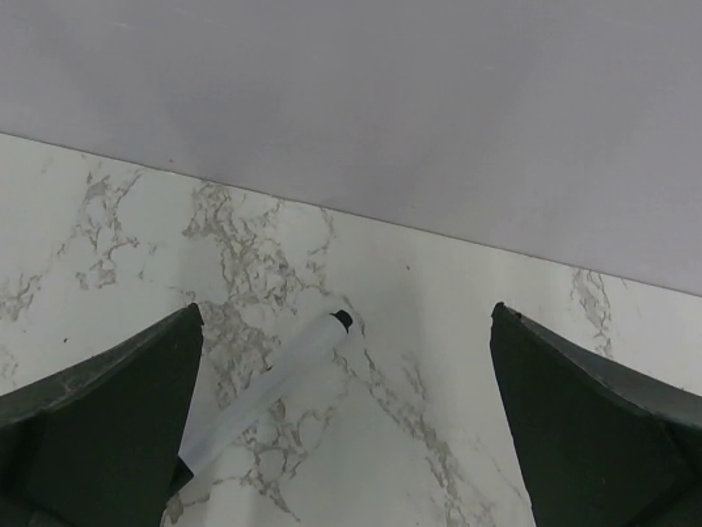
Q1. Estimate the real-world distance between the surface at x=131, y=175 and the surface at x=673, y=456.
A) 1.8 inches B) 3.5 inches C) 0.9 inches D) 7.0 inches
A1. D)

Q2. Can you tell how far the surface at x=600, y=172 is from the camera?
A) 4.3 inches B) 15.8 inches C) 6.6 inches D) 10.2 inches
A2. C)

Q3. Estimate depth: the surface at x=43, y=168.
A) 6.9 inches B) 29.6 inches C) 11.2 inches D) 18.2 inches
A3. A)

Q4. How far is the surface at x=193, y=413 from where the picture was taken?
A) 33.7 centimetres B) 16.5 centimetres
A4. B)

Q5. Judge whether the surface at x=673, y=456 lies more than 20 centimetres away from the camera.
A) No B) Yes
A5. A)

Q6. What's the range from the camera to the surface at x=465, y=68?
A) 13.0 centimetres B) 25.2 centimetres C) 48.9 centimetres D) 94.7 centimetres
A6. A)

